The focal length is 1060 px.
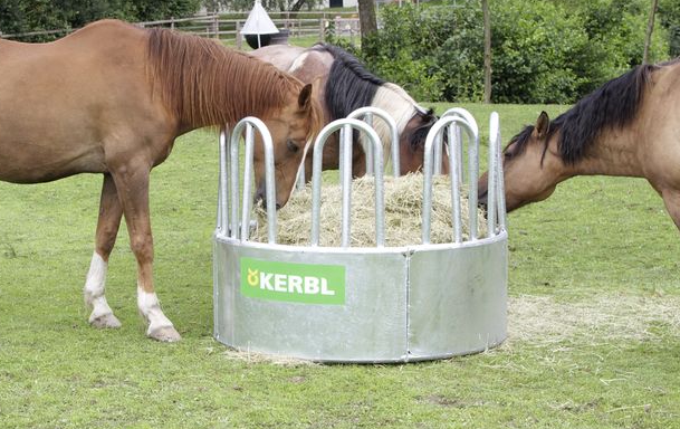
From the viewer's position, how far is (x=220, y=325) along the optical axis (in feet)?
19.9

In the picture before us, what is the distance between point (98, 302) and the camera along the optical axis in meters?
6.65

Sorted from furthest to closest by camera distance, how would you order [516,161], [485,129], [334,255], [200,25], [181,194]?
1. [200,25]
2. [485,129]
3. [181,194]
4. [516,161]
5. [334,255]

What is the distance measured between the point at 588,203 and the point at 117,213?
242 inches

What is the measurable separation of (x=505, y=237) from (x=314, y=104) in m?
1.46

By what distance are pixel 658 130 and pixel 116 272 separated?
183 inches

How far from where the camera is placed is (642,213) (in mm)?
10825

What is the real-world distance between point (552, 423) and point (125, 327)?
2965 mm

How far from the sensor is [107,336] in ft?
20.7

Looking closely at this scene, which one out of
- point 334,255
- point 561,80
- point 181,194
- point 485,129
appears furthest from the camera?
point 561,80

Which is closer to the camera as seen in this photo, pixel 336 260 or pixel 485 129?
pixel 336 260

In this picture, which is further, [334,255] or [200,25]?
[200,25]

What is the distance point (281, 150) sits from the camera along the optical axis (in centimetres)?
651

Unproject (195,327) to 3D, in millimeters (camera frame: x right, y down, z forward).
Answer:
(-900, 707, 6637)

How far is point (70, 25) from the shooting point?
112 feet

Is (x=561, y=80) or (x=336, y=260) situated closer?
(x=336, y=260)

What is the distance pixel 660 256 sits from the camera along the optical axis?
906 centimetres

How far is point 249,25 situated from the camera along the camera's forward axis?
24.1m

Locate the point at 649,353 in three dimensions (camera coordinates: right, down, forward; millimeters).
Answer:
(1687, 757, 5928)

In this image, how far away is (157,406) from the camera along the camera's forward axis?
486 centimetres

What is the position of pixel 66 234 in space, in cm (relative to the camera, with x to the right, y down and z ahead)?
(-269, 19, 1034)

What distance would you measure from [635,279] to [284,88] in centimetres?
330

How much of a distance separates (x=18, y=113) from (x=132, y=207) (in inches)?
35.0
